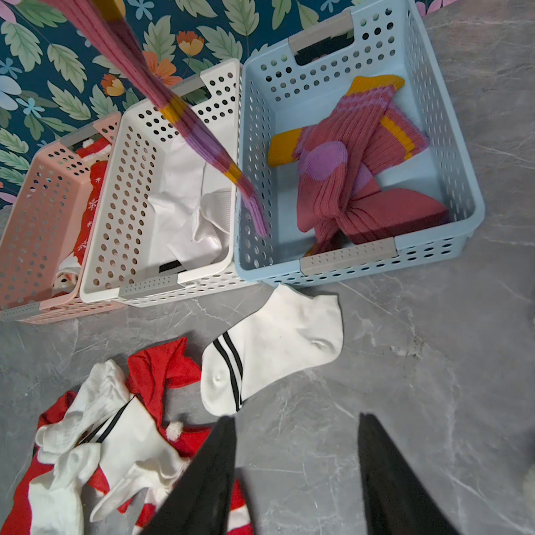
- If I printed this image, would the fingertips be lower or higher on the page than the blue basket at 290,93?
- lower
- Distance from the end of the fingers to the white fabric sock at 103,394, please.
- 0.365 m
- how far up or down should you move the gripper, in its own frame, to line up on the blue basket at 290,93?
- up: 0.096 m
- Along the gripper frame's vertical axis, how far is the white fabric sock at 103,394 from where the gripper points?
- down: 0.211 m
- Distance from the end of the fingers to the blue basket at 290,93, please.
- 0.434 m
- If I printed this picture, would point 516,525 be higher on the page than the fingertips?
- no
